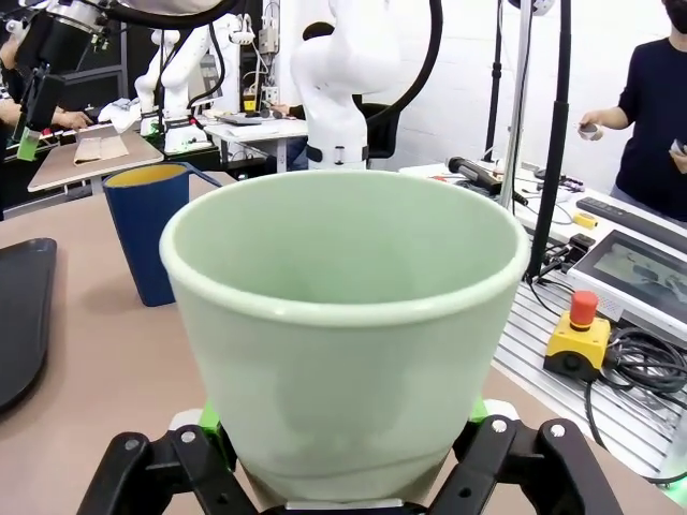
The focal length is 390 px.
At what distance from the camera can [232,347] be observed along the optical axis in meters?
0.066

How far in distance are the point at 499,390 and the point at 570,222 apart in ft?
2.301

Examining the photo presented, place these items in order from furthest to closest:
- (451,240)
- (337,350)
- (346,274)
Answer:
(346,274)
(451,240)
(337,350)

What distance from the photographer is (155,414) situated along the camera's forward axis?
0.727ft

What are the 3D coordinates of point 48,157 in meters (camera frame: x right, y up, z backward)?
(-1.718, 0.630, -1.755)

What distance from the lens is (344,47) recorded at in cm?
54.3

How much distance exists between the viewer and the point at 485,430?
0.093 metres

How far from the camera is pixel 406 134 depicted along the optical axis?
10.036ft

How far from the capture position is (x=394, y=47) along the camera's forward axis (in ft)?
1.850

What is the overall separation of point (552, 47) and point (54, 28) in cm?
230.0

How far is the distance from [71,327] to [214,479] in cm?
30.2

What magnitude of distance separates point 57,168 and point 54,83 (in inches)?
60.75

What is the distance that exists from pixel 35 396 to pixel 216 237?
0.806ft

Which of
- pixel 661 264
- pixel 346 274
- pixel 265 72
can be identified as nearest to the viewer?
pixel 346 274

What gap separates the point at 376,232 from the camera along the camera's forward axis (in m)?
0.129

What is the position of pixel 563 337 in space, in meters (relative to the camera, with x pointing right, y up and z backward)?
(0.276, -0.091, -0.428)

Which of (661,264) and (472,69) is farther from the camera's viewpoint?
(472,69)

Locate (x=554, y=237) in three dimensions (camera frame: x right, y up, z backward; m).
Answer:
(0.447, 0.057, -0.736)

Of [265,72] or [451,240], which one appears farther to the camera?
[265,72]

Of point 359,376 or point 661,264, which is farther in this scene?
point 661,264

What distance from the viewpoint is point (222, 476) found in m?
0.081

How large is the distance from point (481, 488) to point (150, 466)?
8.4 centimetres

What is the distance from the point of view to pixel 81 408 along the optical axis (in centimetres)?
21.5
